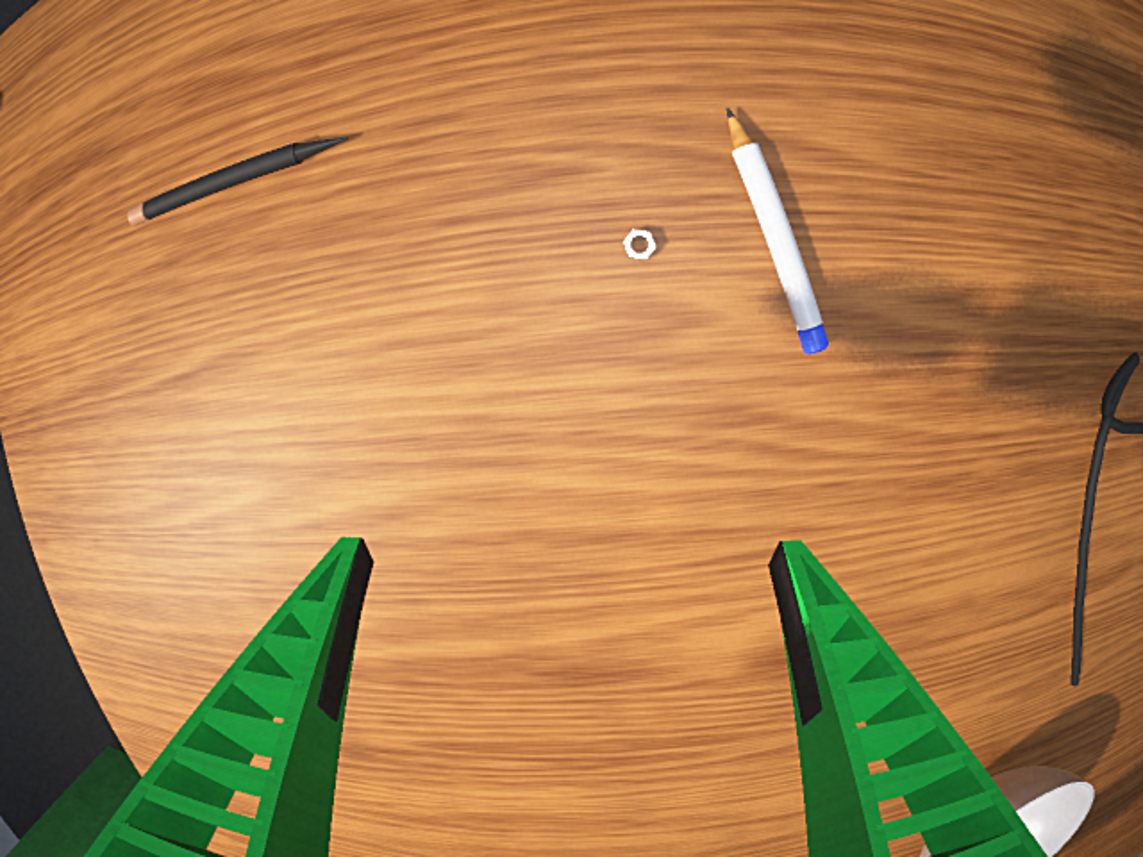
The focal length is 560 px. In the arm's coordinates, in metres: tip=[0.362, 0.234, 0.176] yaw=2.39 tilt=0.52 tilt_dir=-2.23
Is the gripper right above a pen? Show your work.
Pen: pixel (779, 238)
Going straight down, the gripper lands at: (586, 430)
Offset right in the picture ≈ 0.066 m
Offset up in the picture ≈ 0.071 m
Picture right, in the arm's axes = (cos(yaw), sin(yaw)) = (cos(2.39), sin(2.39)) = (-0.731, 0.683)
Picture up, in the arm's axes = (-sin(yaw), cos(yaw)) = (-0.683, -0.731)
Move = offset right × picture right + offset up × picture up = 0.066 × (-0.731, 0.683) + 0.071 × (-0.683, -0.731) = (-0.097, -0.007) m
New position = tip + move = (0.362, 0.234) + (-0.097, -0.007) = (0.265, 0.227) m
Length of the move = √((-0.097)² + (-0.007)²) = 0.097 m
Lined up (within 0.02 m)? 0.097 ≥ 0.02, so no
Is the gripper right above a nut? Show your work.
Nut: pixel (638, 234)
Going straight down, the gripper lands at: (586, 430)
Offset right in the picture ≈ 0.017 m
Offset up in the picture ≈ 0.071 m
Picture right, in the arm's axes = (cos(yaw), sin(yaw)) = (cos(2.39), sin(2.39)) = (-0.731, 0.683)
Picture up, in the arm's axes = (-sin(yaw), cos(yaw)) = (-0.683, -0.731)
Move = offset right × picture right + offset up × picture up = 0.017 × (-0.731, 0.683) + 0.071 × (-0.683, -0.731) = (-0.061, -0.040) m
New position = tip + move = (0.362, 0.234) + (-0.061, -0.040) = (0.301, 0.194) m
Length of the move = √((-0.061)² + (-0.040)²) = 0.073 m
Lined up (within 0.02 m)? 0.073 ≥ 0.02, so no
